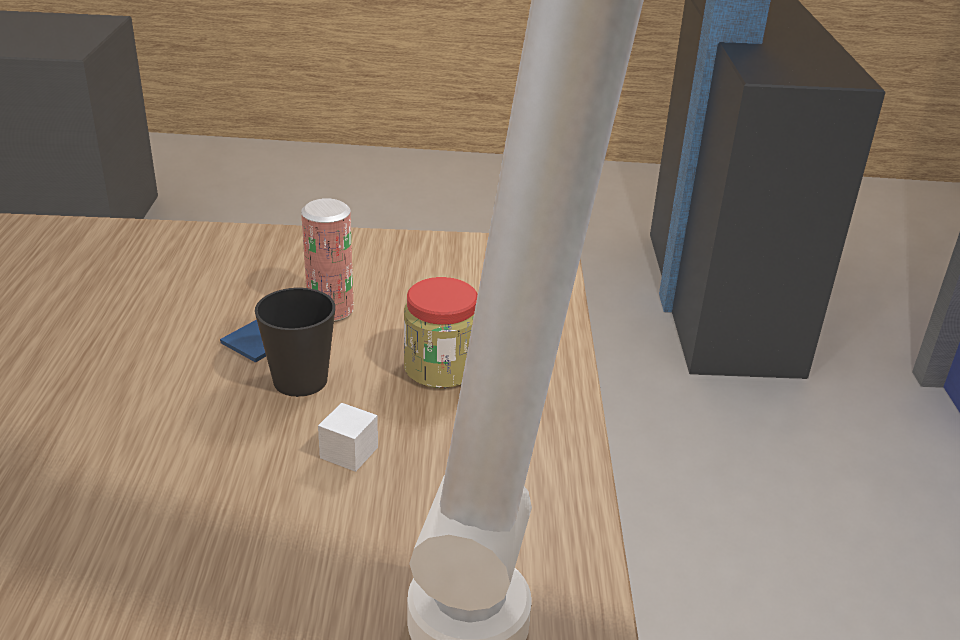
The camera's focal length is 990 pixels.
### How far back from the lens is the jar located at (438, 330) (centimeters)?
99.2 cm from the camera.

### Can you tell me whether the can located at (329, 252) or the point at (484, 530) is closer to the camera?
The point at (484, 530) is closer to the camera.

### Quick one: depth of the point at (181, 525) (centimeters)?
The point at (181, 525) sits about 85.8 cm away.

### Please report the distance between the lens and the point at (332, 371). Give it in centimeters.
It's 105.5 cm away.

### depth from camera for the block located at (348, 436)
Give it in centimeters.
I'd estimate 90.5 cm.

